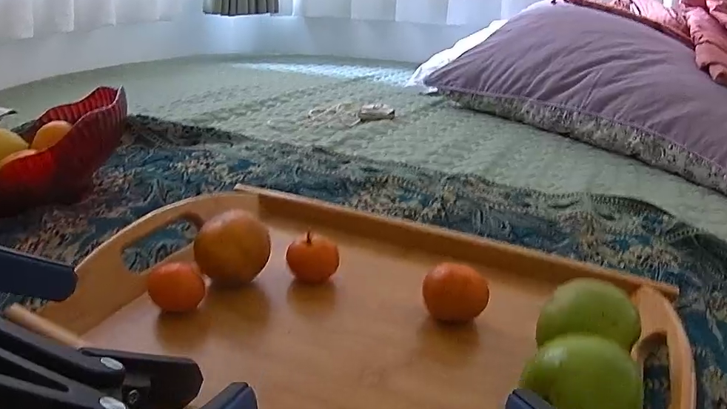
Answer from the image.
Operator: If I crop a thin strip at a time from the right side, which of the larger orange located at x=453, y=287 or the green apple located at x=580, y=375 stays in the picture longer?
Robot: the larger orange
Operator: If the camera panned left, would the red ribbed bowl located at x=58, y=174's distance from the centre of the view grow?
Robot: no
